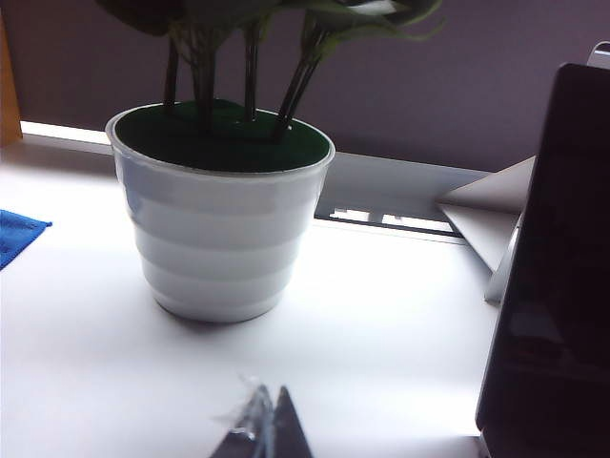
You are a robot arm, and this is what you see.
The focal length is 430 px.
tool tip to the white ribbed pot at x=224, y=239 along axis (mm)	179
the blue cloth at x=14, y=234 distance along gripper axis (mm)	276
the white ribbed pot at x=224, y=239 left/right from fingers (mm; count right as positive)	-50
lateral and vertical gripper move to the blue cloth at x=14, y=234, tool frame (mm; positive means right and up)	[-264, -115]
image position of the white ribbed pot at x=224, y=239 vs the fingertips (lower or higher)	higher
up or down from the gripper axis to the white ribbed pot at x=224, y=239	down
